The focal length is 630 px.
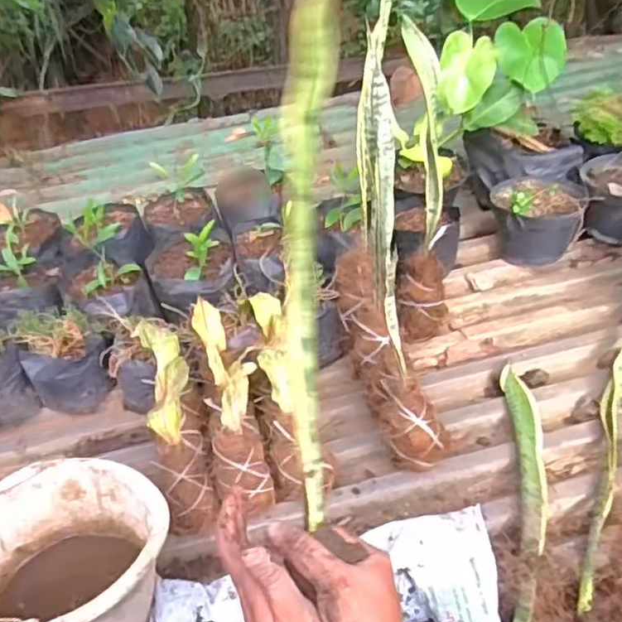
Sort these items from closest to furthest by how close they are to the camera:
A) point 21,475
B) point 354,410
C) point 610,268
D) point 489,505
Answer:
point 21,475
point 489,505
point 354,410
point 610,268

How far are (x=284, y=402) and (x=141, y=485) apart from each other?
0.23 meters

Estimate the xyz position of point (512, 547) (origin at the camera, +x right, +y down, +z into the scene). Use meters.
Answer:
(0.248, 0.292, 0.771)

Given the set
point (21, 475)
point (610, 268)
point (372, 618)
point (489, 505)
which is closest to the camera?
point (372, 618)

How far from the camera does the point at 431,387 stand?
3.316 feet

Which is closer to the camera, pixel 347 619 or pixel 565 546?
pixel 347 619

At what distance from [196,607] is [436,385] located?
499 millimetres

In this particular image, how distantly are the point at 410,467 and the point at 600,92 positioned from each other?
0.92m

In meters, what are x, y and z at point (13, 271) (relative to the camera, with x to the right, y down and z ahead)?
(-0.512, -0.068, 1.072)

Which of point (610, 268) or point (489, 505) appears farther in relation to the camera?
point (610, 268)

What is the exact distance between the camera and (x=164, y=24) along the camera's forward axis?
238.3 cm

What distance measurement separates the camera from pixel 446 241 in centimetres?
106.5

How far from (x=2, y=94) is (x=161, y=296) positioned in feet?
2.97

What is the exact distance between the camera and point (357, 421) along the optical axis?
0.94m

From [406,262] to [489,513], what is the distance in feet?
1.32

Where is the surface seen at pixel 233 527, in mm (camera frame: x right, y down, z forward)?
(-59, 165, 474)

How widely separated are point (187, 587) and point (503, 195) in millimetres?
889

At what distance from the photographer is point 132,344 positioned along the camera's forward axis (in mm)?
1001

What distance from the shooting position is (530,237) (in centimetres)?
111.9

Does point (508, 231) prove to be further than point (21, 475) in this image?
Yes

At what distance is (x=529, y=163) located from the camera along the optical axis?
3.971 feet

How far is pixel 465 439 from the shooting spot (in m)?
0.92

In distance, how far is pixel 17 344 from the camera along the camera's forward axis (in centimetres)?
99.2
